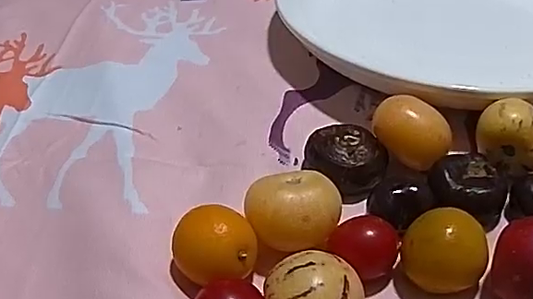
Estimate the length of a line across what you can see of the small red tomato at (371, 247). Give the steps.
Physical size ≈ 2.9 cm
Endpoints: (342, 223), (393, 266)
Size in the image = √((393 − 342)² + (266 − 223)²) = 67 px
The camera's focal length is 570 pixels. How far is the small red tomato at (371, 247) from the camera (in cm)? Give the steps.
Depth = focal length × physical size / size in the image = 570 × 2.9 / 67 = 24.7 cm
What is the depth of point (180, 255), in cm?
23.8
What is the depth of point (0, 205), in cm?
28.7
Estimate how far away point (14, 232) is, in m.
0.273
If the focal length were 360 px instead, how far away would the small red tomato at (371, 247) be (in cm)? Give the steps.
Depth = focal length × physical size / size in the image = 360 × 2.9 / 67 = 15.6 cm
